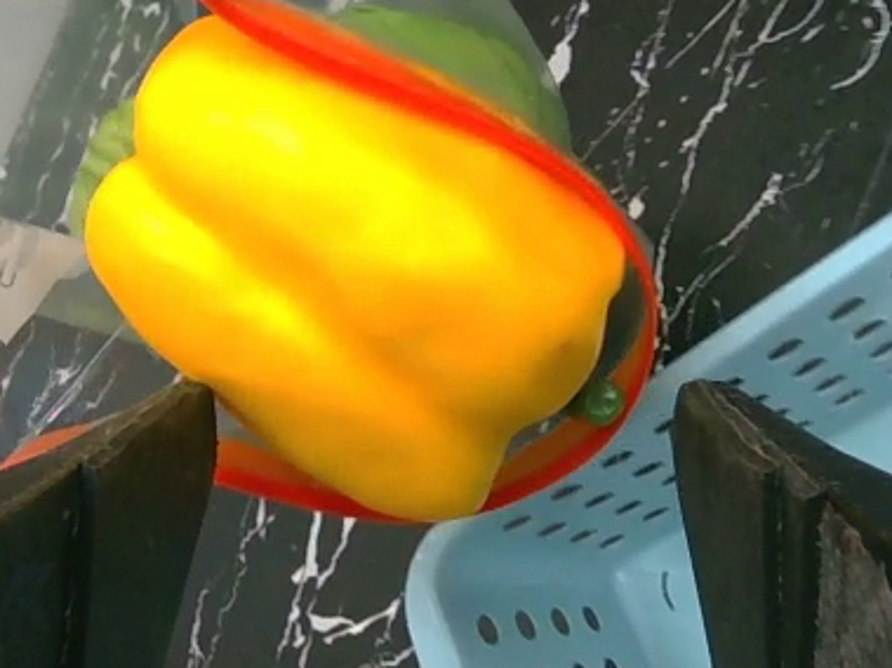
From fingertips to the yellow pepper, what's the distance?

My estimate: 2.9 centimetres.

